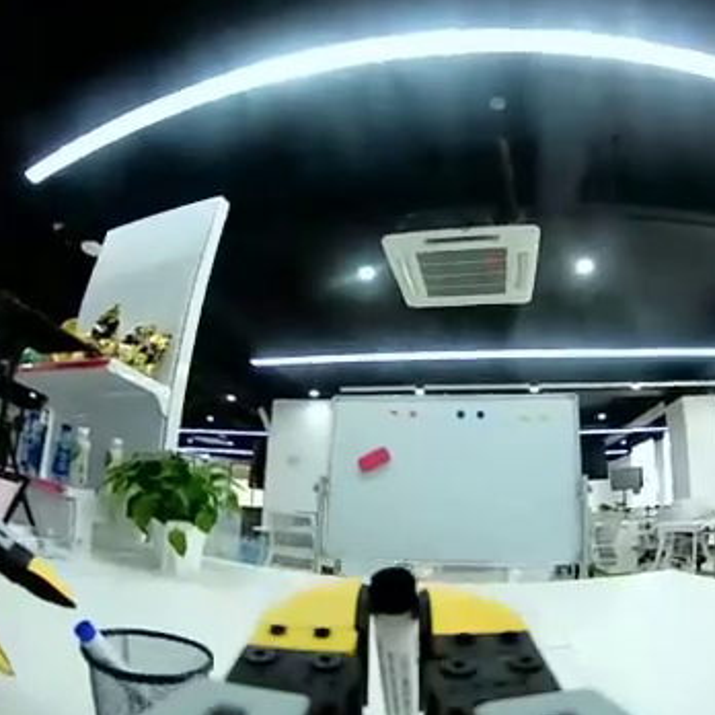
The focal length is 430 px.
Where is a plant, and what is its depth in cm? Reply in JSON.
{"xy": [165, 490], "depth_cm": 88.9}
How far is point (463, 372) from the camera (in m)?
5.40
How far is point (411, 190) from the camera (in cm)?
278.3
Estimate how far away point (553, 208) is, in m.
2.83
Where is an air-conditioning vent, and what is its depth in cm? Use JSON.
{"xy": [463, 266], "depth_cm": 271.4}
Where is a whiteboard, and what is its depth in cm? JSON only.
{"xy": [481, 481], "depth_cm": 141.6}
